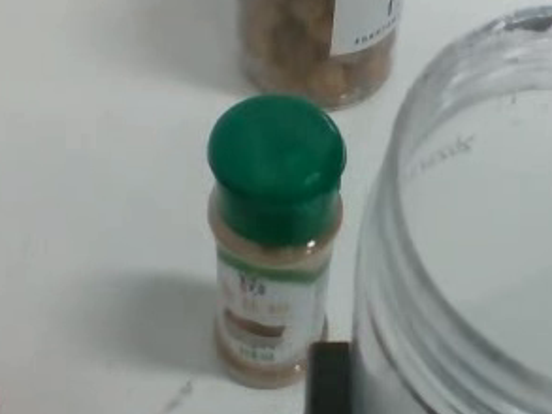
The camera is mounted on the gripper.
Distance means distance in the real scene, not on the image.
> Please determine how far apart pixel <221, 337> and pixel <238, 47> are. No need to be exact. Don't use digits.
Six inches
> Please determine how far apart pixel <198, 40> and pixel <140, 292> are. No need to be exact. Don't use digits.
Five inches
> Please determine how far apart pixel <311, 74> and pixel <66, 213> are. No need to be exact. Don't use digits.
Four inches
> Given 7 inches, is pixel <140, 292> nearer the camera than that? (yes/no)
No
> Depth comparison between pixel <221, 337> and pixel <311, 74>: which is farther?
Pixel <311, 74>
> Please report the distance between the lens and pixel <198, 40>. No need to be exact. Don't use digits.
Eighteen inches
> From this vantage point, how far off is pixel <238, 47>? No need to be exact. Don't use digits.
Eighteen inches
